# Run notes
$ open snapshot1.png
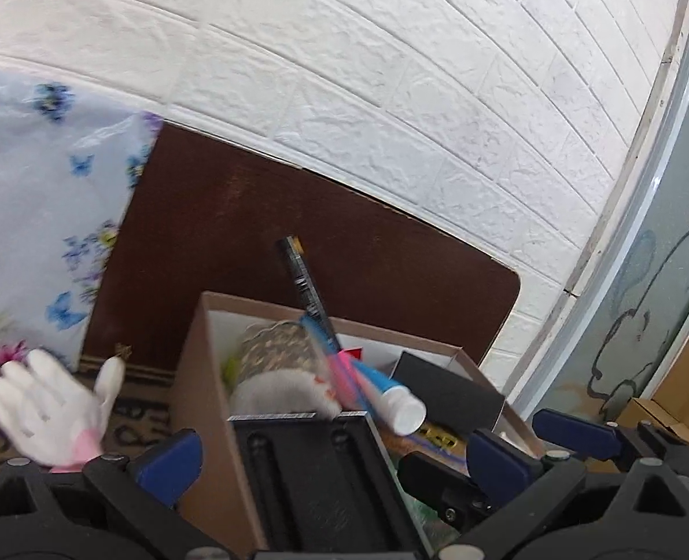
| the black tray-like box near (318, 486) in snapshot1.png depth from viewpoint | 8.2 inches. |
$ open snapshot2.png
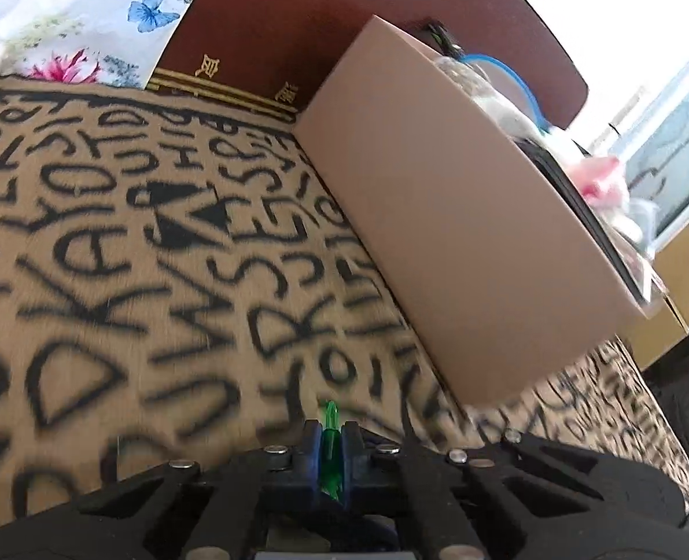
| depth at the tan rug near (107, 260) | 6.2 inches. |
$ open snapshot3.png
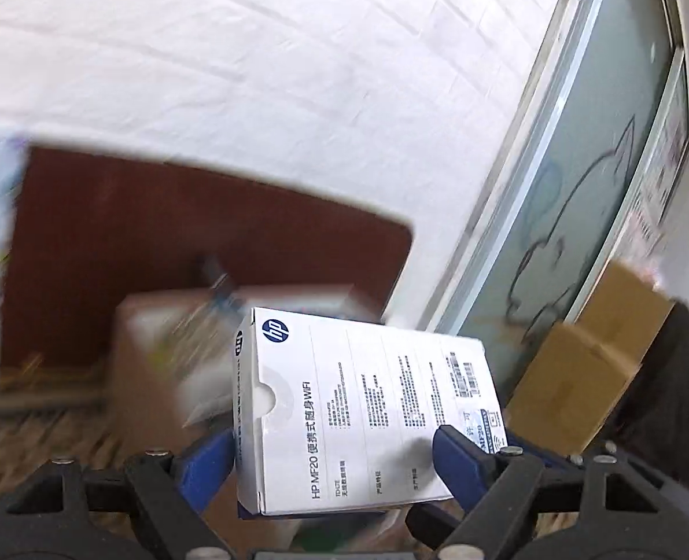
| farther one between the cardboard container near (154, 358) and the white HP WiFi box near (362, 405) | The cardboard container. |
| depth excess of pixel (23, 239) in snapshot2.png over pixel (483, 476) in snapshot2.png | 2.1 inches. |
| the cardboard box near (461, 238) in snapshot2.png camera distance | 8.8 inches. |
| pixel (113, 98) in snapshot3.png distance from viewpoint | 12.1 inches. |
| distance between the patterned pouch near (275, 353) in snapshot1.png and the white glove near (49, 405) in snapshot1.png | 7.4 inches. |
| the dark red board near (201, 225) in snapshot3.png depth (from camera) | 15.1 inches. |
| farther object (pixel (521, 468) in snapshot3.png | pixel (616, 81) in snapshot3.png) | Pixel (616, 81) in snapshot3.png. |
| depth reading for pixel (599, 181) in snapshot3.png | 42.0 inches. |
